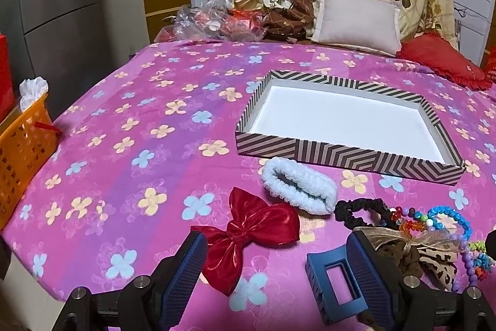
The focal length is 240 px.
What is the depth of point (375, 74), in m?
0.549
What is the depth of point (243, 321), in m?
0.170
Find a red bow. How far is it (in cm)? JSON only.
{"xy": [256, 222], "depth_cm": 21.9}
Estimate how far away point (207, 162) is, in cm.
30.8
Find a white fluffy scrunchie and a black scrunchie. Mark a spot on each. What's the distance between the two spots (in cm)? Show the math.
White fluffy scrunchie: pixel (305, 188), depth ≈ 23.3 cm
Black scrunchie: pixel (345, 208), depth ≈ 24.5 cm
Gap across the image ≈ 5.1 cm
Depth gap = 24.5 - 23.3 = 1.2 cm
Straight-line distance = √(gap across the image² + depth gap²) = √(5.1² + 1.2²) = 5.2 cm
